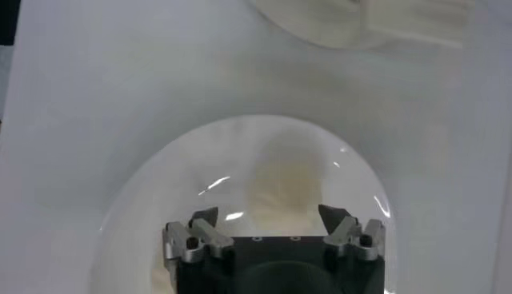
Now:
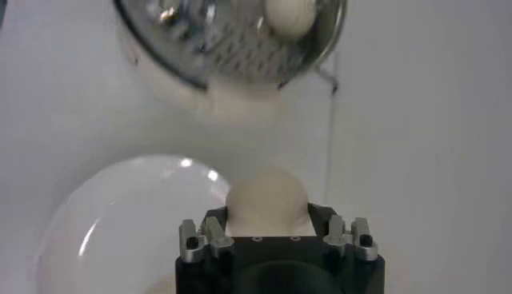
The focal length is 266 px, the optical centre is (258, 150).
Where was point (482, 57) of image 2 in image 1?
out of view
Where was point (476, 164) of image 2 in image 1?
out of view
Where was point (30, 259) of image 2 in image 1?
[88, 263]
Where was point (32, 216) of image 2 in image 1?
[88, 203]
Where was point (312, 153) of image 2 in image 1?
[486, 127]
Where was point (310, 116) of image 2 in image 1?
[489, 66]
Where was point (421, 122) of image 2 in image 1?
out of view
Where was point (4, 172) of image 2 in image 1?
[51, 134]
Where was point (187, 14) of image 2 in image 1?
out of view
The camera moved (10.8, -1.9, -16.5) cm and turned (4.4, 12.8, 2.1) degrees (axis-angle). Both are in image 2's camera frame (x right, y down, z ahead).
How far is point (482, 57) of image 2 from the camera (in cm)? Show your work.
Match in image 1: out of view, so can't triangulate
Depth ≈ 38.6 cm
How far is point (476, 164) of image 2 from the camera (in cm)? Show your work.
Match in image 1: out of view, so can't triangulate
Depth ≈ 36.0 cm
